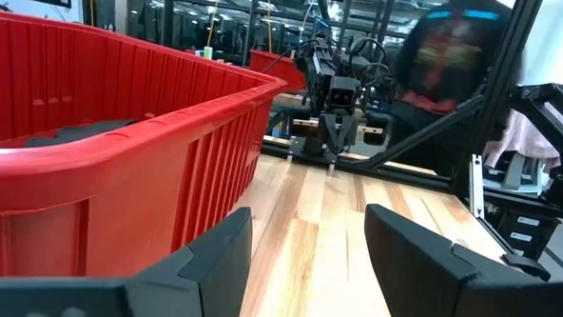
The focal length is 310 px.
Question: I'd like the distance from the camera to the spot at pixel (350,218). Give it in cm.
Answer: 53.9

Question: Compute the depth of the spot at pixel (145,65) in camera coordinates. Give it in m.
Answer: 0.624

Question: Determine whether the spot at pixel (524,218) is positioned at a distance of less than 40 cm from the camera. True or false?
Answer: False.

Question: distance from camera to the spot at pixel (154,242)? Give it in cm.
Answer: 22.9

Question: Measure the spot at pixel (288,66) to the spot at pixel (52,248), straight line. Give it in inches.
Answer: 90.0

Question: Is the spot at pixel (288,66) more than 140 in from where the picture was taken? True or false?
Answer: False.

